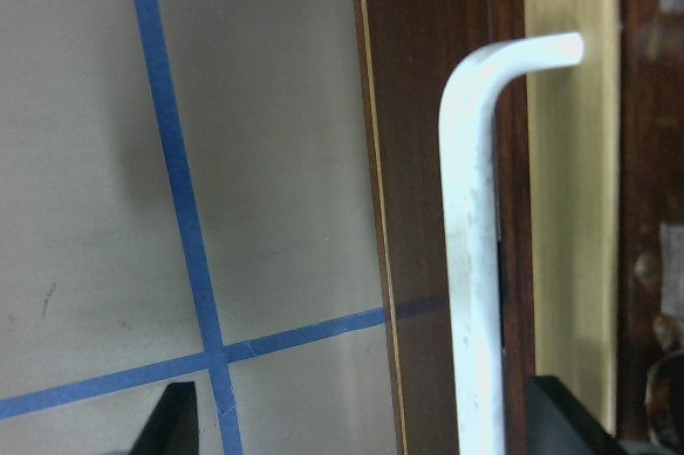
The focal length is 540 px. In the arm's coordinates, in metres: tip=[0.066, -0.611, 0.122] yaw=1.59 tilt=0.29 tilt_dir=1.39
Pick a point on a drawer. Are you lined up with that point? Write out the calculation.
Drawer: pixel (638, 147)
Where the gripper would land: (272, 267)
Error right in the image ≈ 0.047 m
Error up in the image ≈ 0.073 m
Image right, in the arm's axes = (cos(yaw), sin(yaw)) = (cos(1.59), sin(1.59)) = (-0.019, 1.000)
Image up, in the arm's axes = (-sin(yaw), cos(yaw)) = (-1.000, -0.019)
Move = error right × image right + error up × image up = 0.047 × (-0.019, 1.000) + 0.073 × (-1.000, -0.019) = (-0.074, 0.046) m
Goal = tip + move = (0.066, -0.611) + (-0.074, 0.046) = (-0.008, -0.565) m
Distance to move = √((-0.074)² + 0.046²) = 0.087 m
Lined up (within 0.02 m)? 0.087 ≥ 0.02, so no
